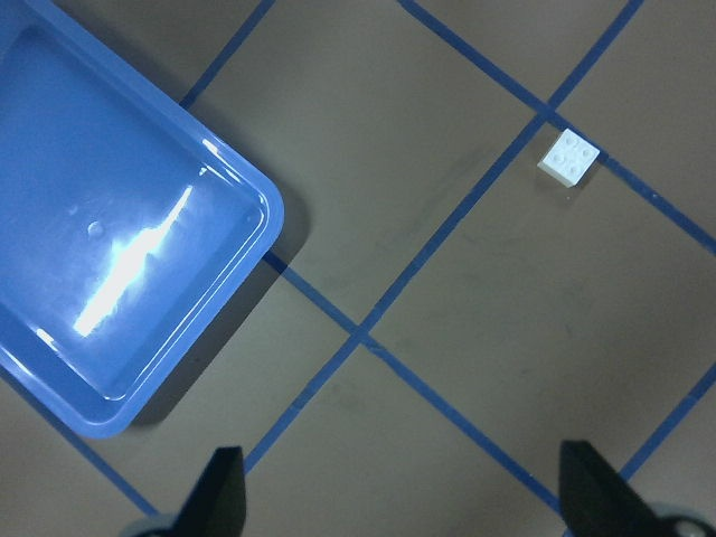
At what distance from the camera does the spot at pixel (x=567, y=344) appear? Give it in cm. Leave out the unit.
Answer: 42.5
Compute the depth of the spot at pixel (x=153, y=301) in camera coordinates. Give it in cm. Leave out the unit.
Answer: 45.6
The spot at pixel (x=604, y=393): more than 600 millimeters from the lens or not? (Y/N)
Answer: N
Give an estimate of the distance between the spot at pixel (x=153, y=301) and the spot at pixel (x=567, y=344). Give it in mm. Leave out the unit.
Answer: 353
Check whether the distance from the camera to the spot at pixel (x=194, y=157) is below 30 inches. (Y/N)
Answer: Y
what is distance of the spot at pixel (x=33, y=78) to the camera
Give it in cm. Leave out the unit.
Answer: 46.6
